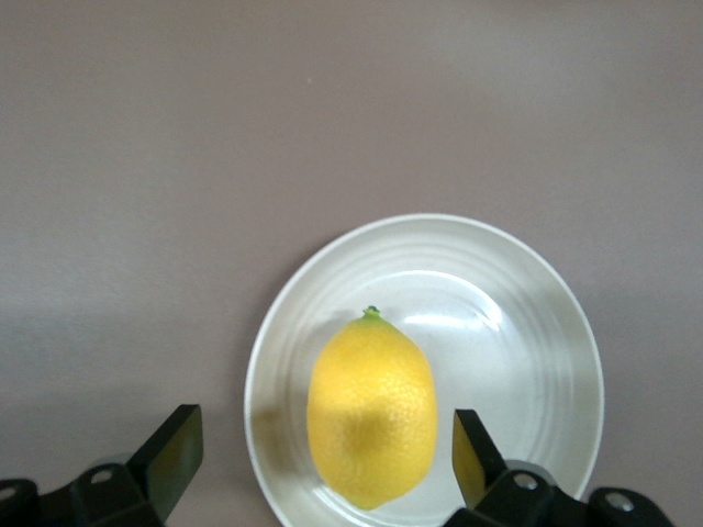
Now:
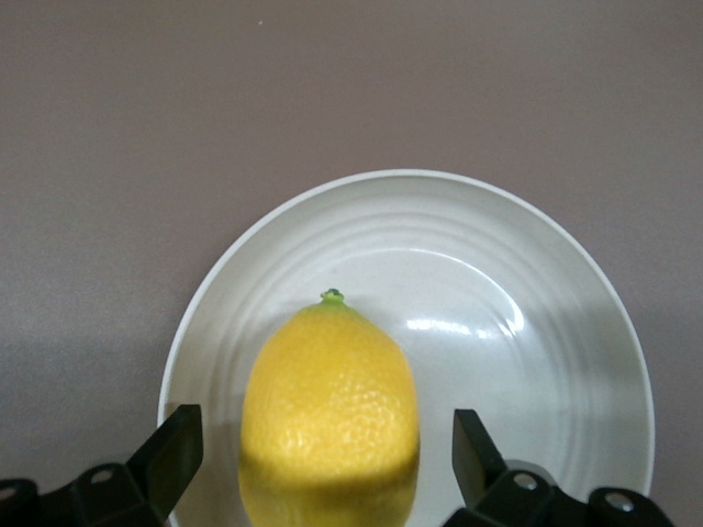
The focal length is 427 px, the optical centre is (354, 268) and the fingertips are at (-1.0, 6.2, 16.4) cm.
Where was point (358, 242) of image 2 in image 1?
[387, 265]
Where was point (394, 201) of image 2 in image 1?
[417, 236]
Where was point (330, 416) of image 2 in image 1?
[380, 402]
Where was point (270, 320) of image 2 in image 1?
[320, 325]
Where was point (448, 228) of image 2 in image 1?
[456, 256]
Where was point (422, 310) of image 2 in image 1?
[434, 317]
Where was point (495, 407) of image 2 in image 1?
[485, 384]
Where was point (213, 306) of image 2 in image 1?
[279, 317]
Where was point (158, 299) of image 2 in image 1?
[233, 308]
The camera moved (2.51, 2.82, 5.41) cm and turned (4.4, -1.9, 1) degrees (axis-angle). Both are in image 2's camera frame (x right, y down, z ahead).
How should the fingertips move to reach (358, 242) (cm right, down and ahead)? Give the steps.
In image 1: (387, 265)
Lens distortion: small
With the camera's turn undone = (387, 265) rotated by (-4.4, 1.9, -1) degrees = (402, 297)
Shift in y = 297 - 242 = 55 px
Pixels from centre = 297 - 268 = 29 px
Depth = (focal length · move down - pixels from centre · move ahead) / shift = (427 · 2.82 - 29 · 5.41) / 55 = (1204.14 - 156.89) / 55 = 1047.25 / 55 = 19.0 cm
Right of the camera = (x - centre x) · depth / focal length = (358 - 354) · 19.0 / 427 = 0.2 cm
Down from the camera = (y - centre y) · depth / focal length = (242 - 268) · 19.0 / 427 = -1.2 cm
From the fingertips = (right, down, depth) - fingertips = (0.2, -1.2, 19.0) - (-1.0, 6.2, 16.4) = (1.2, -7.4, 2.6) cm
Between the fingers? no
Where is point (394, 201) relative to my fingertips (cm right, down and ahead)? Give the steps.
In image 1: (417, 236)
Lens distortion: small
With the camera's turn undone = (417, 236) rotated by (-4.4, 1.9, -1) degrees = (431, 268)
Shift in y = 268 - 201 = 67 px
Pixels from centre = 268 - 268 = 0 px
Depth = (focal length · move down - pixels from centre · move ahead) / shift = (427 · 2.82 - 0 · 5.41) / 67 = (1204.14 - 0) / 67 = 1204.14 / 67 = 18.0 cm
Right of the camera = (x - centre x) · depth / focal length = (394 - 354) · 18.0 / 427 = 1.7 cm
Down from the camera = (y - centre y) · depth / focal length = (201 - 268) · 18.0 / 427 = -2.8 cm
From the fingertips = (right, down, depth) - fingertips = (1.7, -2.8, 18.0) - (-1.0, 6.2, 16.4) = (2.7, -9.0, 1.6) cm
Between the fingers? no
